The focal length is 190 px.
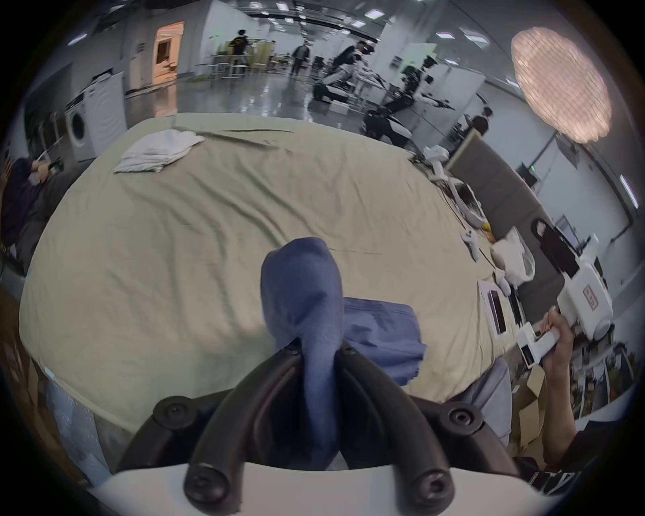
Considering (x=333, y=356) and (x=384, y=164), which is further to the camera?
(x=384, y=164)

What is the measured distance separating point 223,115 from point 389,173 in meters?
0.796

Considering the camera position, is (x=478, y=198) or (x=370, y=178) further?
(x=478, y=198)

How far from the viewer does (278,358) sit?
8.2 cm

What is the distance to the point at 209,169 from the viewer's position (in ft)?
1.351

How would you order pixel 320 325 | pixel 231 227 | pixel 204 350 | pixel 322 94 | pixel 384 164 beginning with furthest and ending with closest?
pixel 322 94
pixel 384 164
pixel 231 227
pixel 204 350
pixel 320 325

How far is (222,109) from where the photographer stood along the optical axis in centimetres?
179.6

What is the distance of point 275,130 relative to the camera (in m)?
0.627

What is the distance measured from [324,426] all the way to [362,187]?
1.916 ft

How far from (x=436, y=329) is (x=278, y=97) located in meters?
3.771

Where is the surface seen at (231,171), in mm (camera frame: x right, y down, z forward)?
(-237, -226, 427)

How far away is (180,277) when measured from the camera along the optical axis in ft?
0.861

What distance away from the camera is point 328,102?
9.038ft

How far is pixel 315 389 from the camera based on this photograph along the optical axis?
7.7 cm

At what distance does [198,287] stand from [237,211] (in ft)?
0.586

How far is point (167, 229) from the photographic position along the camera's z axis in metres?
0.295

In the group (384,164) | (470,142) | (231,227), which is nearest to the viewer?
(231,227)

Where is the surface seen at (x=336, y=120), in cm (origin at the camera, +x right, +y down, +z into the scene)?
(20.4, -203.1, 231.9)

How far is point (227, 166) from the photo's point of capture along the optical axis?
434 mm

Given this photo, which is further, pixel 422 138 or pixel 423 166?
pixel 422 138

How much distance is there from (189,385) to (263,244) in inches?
10.70

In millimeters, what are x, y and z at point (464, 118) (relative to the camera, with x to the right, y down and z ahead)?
(2881, -2844, 2433)

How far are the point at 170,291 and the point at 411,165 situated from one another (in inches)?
41.83
